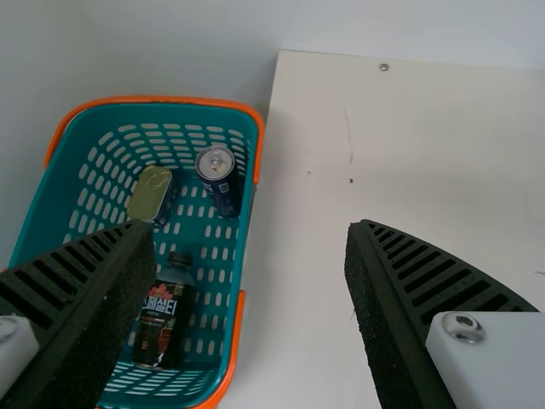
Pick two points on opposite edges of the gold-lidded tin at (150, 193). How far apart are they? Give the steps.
Physical size ≈ 6.6 cm
Opposite edges: (135, 188), (172, 202)
Apparent size = √((172 − 135)² + (202 − 188)²) = 40 px
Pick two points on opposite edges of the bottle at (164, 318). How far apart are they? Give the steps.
Physical size ≈ 16.1 cm
Opposite edges: (152, 368), (180, 253)
Apparent size = √((180 − 152)² + (368 − 253)²) = 118 px
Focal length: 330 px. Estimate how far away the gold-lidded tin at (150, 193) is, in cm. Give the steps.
Depth = focal length × physical size / apparent size = 330 × 6.6 / 40 = 54.5 cm
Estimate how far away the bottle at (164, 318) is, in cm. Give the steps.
Depth = focal length × physical size / apparent size = 330 × 16.1 / 118 = 45.0 cm
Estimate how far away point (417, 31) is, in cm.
47.6
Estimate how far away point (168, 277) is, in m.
0.489
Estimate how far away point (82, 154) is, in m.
0.453
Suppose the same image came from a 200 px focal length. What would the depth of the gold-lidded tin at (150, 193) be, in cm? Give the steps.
Depth = focal length × physical size / apparent size = 200 × 6.6 / 40 = 33.0 cm
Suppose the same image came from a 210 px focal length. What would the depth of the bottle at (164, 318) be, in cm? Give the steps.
Depth = focal length × physical size / apparent size = 210 × 16.1 / 118 = 28.7 cm
